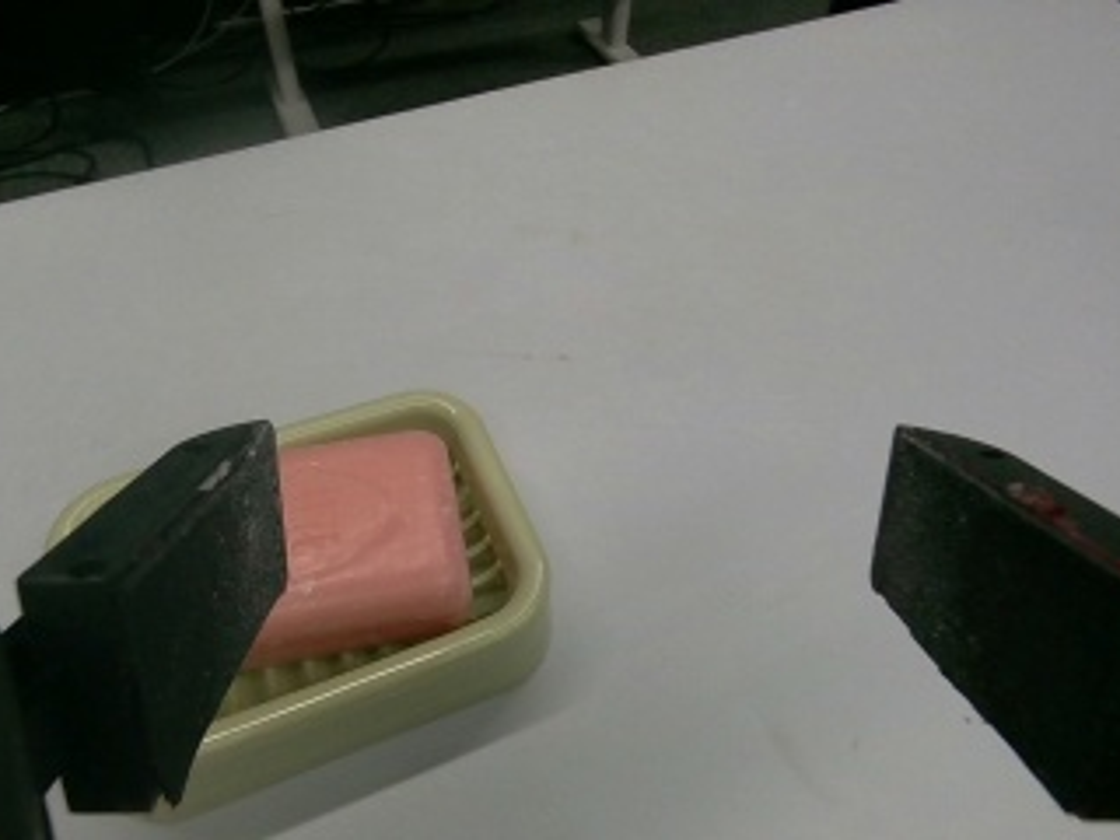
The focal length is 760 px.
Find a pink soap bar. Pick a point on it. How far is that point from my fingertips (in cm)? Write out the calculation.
Where the fingertips would meet: pixel (576, 463), depth ≈ 11.2 cm
Pink soap bar: pixel (376, 547), depth ≈ 18.4 cm
Forward = object depth − fingertip depth = 18.4 − 11.2 = 7.2 cm
Right of the fingertips ≈ -4.2 cm
Down from the fingertips ≈ 2.5 cm
Distance = √(forward² + right² + down²) = √(7.2² + (-4.2)² + 2.5²) = 8.7 cm
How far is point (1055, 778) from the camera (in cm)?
6.9
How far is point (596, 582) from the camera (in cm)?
22.6
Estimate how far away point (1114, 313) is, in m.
0.30
